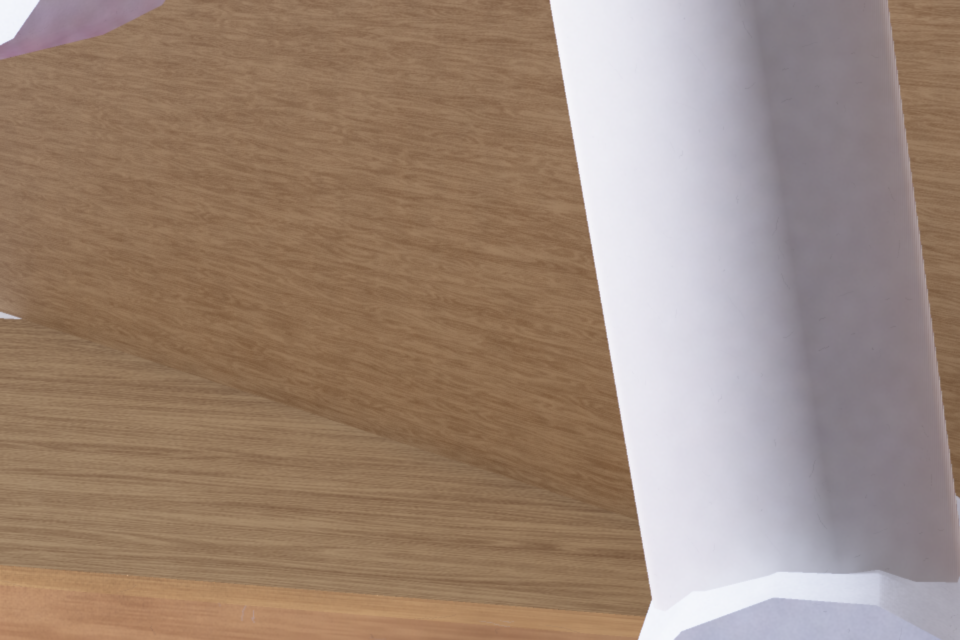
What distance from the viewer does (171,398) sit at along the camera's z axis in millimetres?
4450

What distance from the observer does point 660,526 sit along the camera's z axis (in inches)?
19.17

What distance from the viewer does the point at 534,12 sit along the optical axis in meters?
3.600

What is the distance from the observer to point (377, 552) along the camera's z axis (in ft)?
11.386

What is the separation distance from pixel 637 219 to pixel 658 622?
0.103 metres

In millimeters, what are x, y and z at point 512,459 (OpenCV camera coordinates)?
(63, 271, 3851)

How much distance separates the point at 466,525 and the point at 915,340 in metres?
3.156

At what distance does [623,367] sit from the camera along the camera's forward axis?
0.483 metres

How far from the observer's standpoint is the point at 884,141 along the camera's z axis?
0.461 m

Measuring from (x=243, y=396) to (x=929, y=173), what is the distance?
6.318 ft

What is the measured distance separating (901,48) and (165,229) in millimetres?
2128

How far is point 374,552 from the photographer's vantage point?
136.64 inches

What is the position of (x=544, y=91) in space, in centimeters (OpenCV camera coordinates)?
(11.8, -41.7, 361.5)

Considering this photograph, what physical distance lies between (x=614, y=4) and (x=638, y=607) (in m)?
2.821

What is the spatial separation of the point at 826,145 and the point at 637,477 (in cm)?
10.0

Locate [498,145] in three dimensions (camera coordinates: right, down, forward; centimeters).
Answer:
(3.5, -32.9, 373.1)

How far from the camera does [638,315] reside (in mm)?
472

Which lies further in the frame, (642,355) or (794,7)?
(642,355)

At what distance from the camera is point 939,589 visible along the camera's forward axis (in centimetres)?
47.5
